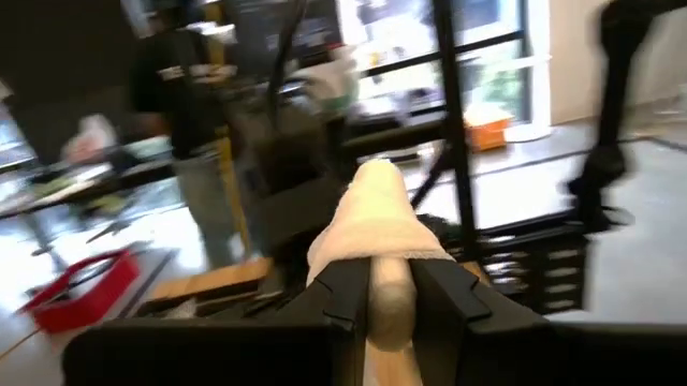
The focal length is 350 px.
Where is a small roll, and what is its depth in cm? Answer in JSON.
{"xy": [392, 285], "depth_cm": 8.3}
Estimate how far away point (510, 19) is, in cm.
297.5
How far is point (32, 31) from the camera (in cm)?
279.8
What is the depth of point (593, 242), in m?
0.663
